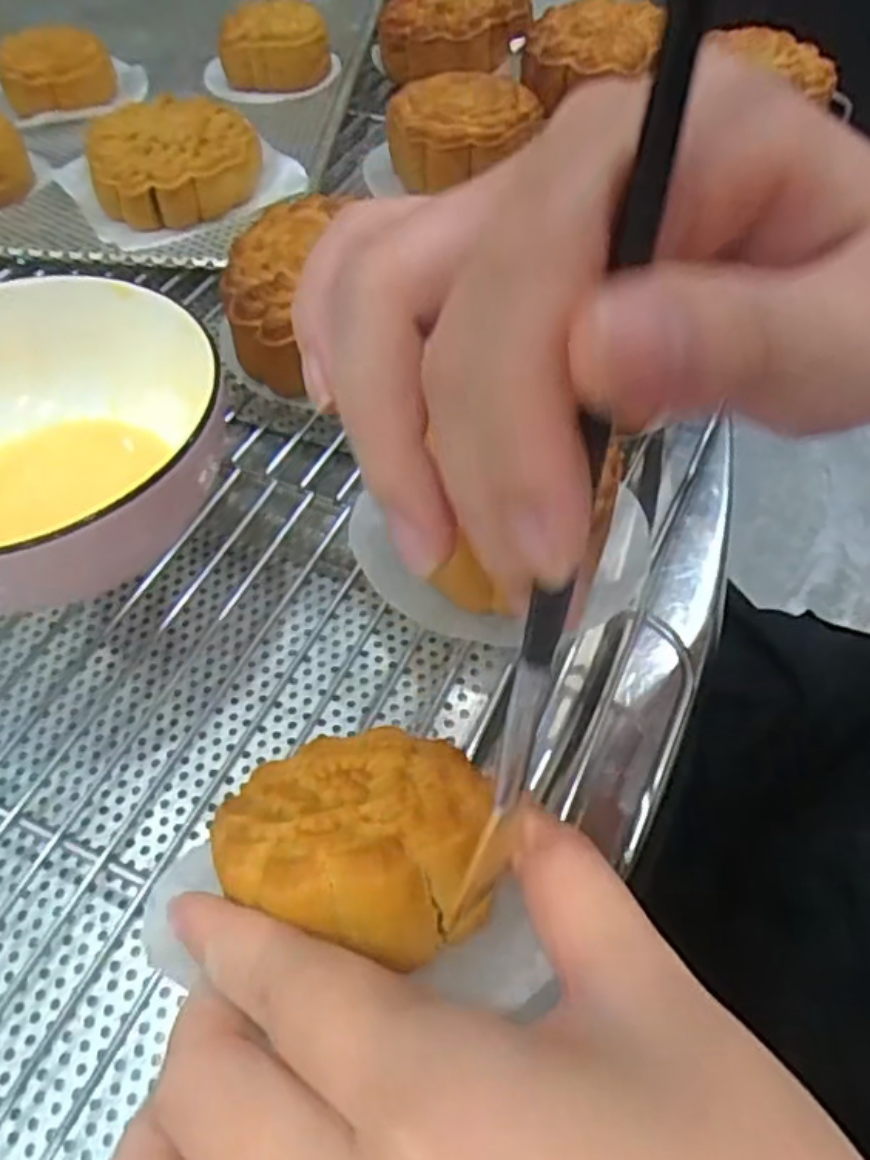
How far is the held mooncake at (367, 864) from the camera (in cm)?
19.2
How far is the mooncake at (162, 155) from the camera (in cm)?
42.1
